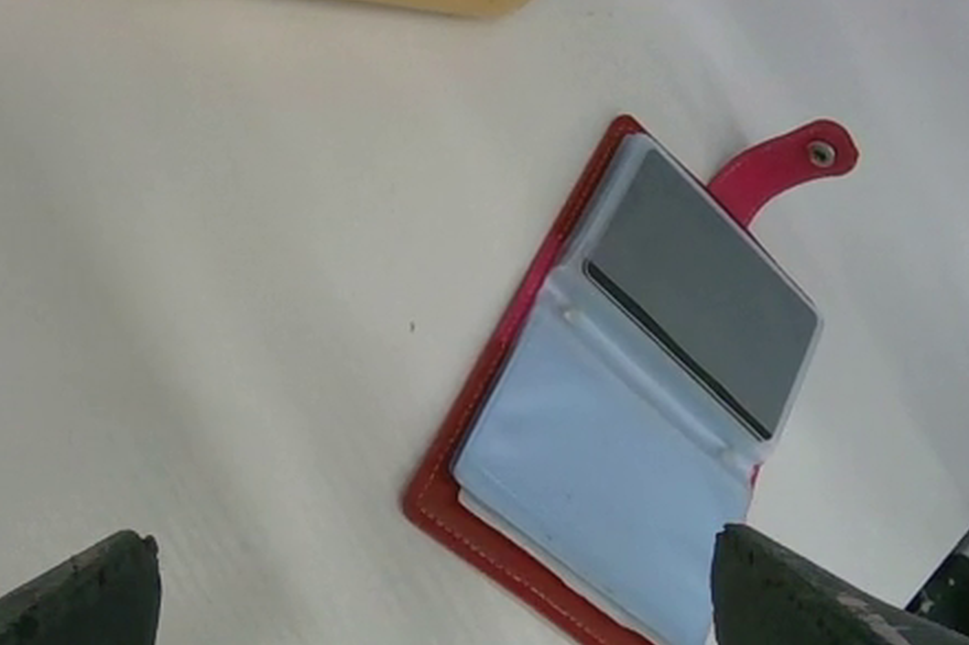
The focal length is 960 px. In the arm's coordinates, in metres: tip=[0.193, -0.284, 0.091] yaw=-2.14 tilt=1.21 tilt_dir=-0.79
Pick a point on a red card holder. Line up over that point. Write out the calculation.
Red card holder: pixel (802, 155)
Spot straight below the gripper: (255, 597)
Error right in the picture ≈ 0.169 m
Error up in the picture ≈ 0.150 m
Picture right, in the arm's axes = (cos(yaw), sin(yaw)) = (cos(-2.14), sin(-2.14)) = (-0.539, -0.842)
Picture up, in the arm's axes = (-sin(yaw), cos(yaw)) = (0.842, -0.539)
Move = error right · picture right + error up · picture up = 0.169 · (-0.539, -0.842) + 0.150 · (0.842, -0.539) = (0.035, -0.223) m
Goal = tip + move = (0.193, -0.284) + (0.035, -0.223) = (0.228, -0.507) m
Length of the move = √(0.035² + (-0.223)²) = 0.226 m
Lined up before the move (within 0.02 m)? 0.226 ≥ 0.02, so no
